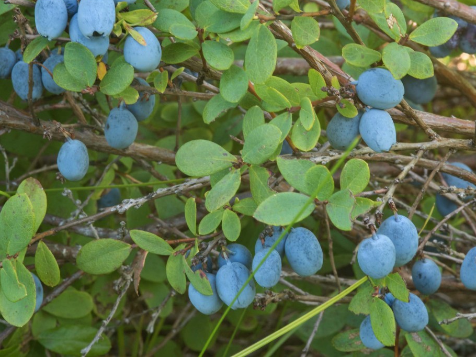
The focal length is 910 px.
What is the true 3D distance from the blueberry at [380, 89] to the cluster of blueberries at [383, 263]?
3.9 centimetres.
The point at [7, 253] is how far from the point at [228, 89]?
6.3 centimetres.
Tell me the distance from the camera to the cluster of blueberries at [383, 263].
20.0 centimetres.
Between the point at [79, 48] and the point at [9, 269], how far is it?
5.2 centimetres.
